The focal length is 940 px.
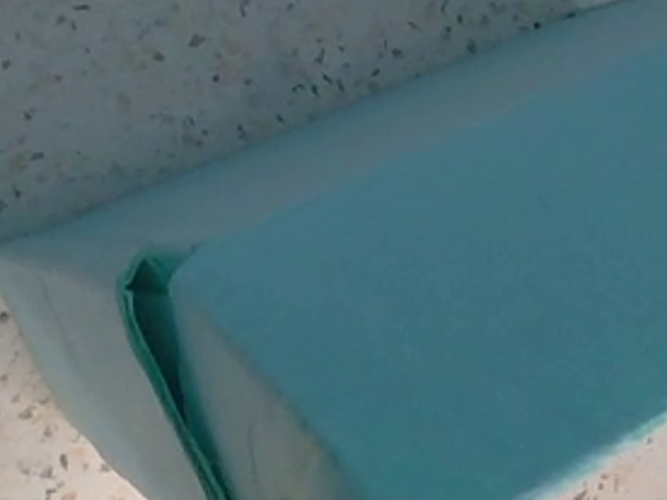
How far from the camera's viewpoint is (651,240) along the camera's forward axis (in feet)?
0.30

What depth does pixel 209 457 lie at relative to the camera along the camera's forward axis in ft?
0.33

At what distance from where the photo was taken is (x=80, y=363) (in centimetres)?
13.6

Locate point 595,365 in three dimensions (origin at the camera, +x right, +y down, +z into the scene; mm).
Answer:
(21, 10, 79)

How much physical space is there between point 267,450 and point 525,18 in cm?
17.5

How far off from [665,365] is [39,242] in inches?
4.44

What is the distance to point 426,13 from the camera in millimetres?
220

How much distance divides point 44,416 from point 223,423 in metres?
0.10

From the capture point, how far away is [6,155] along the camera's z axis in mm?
178

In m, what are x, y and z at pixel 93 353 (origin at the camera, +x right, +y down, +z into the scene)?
(-0.032, 0.014, 0.124)

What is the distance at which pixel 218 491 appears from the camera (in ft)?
0.33

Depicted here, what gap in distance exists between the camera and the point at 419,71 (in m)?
0.22

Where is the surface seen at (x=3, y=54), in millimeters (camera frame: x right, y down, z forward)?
(-63, -37, 177)

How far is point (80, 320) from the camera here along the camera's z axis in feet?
0.40

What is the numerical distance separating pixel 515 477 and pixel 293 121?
144 mm

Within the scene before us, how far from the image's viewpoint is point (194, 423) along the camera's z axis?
9.9cm

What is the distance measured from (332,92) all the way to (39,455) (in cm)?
9.9
